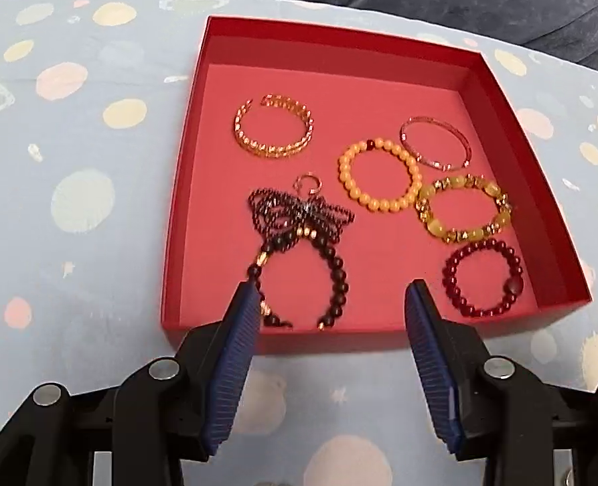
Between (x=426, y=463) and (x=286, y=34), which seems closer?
(x=426, y=463)

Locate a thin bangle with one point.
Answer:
(435, 140)

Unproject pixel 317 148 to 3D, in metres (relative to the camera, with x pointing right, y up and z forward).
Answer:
(0.013, 0.069, 0.294)

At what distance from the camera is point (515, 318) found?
201mm

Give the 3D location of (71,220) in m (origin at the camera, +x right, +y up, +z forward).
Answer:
(-0.147, 0.010, 0.237)

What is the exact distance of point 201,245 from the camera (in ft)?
0.796

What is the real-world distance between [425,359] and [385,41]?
291 mm

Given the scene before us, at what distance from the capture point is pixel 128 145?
271 mm

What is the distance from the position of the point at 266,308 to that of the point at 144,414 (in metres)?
0.158

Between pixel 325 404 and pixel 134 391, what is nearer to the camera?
pixel 134 391

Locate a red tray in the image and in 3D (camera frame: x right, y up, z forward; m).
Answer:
(523,148), at (0.169, 0.067, 0.272)

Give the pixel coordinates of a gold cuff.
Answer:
[272, 126]

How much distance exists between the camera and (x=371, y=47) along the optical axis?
1.029 feet

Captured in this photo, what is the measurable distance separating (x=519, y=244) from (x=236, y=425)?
232 mm

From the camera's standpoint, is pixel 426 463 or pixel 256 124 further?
pixel 256 124

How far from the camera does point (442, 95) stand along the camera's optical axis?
13.78 inches

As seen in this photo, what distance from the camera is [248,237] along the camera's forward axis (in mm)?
251

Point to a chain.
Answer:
(301, 214)

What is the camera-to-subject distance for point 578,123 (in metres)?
0.381

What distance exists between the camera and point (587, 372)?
239mm

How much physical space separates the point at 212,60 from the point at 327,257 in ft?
0.640
